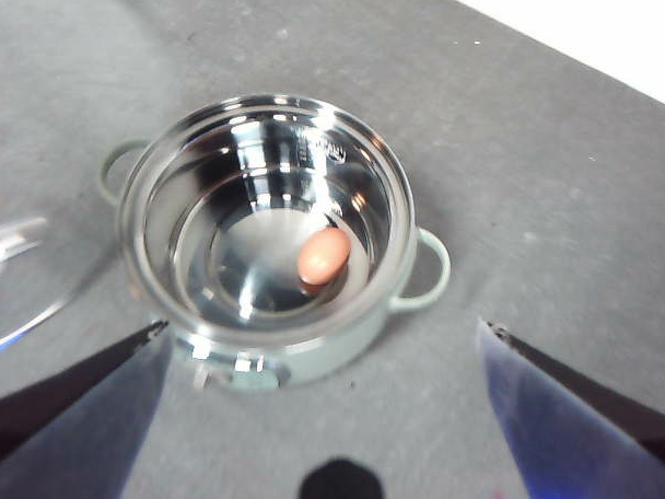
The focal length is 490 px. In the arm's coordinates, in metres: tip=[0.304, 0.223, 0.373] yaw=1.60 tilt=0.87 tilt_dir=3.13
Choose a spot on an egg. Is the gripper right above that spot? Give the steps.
Egg: at (324, 253)
Going straight down, the gripper lands at: (309, 455)
Gap right in the picture ≈ 0.007 m
Gap up in the picture ≈ 0.165 m
Picture right, in the arm's axes = (cos(yaw), sin(yaw)) = (cos(1.60), sin(1.60)) = (-0.029, 1.000)
Picture up, in the arm's axes = (-sin(yaw), cos(yaw)) = (-1.000, -0.029)
Move = gap right · picture right + gap up · picture up = 0.007 · (-0.029, 1.000) + 0.165 · (-1.000, -0.029) = (-0.165, 0.002) m
New position = tip + move = (0.304, 0.223) + (-0.165, 0.002) = (0.139, 0.225) m
Distance to move = √((-0.165)² + 0.002²) = 0.165 m
Lined up (within 0.02 m)? 0.165 ≥ 0.02, so no
